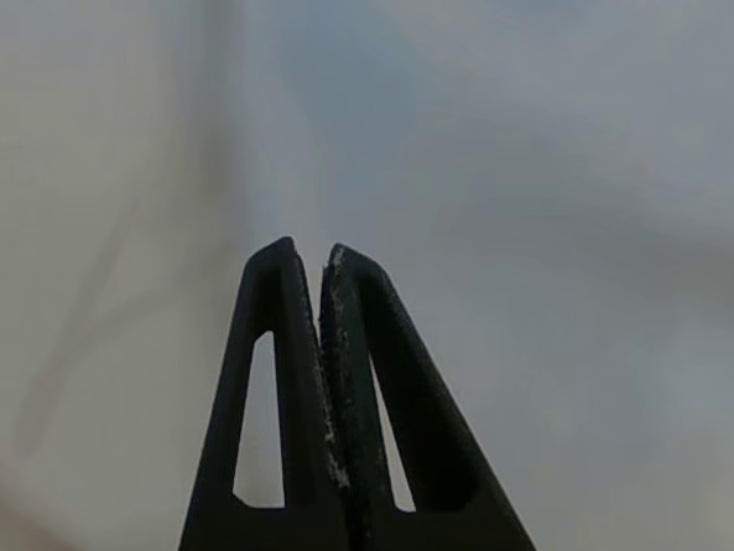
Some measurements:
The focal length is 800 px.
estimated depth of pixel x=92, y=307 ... 30.7 cm.
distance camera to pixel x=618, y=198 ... 31.6 cm.
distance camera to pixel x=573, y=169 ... 31.6 cm.
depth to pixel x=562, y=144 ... 31.6 cm.
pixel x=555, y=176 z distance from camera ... 31.6 cm.
